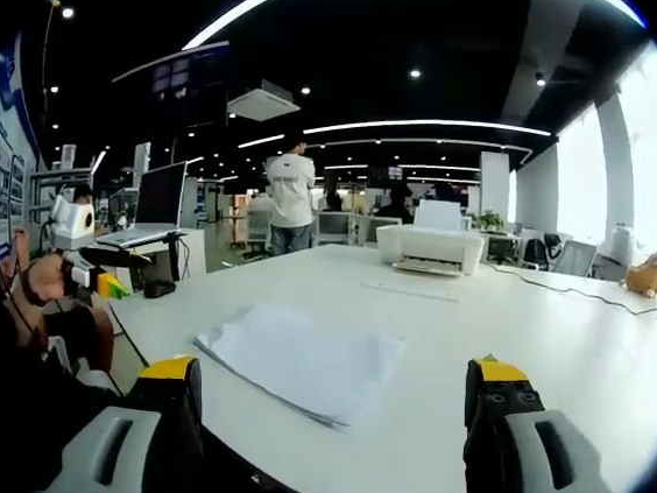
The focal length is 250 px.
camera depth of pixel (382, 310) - 52.2 cm.
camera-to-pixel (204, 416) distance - 19.7 cm.
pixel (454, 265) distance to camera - 86.1 cm.
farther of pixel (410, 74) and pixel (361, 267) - Pixel (410, 74).
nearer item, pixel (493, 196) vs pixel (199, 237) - Pixel (199, 237).
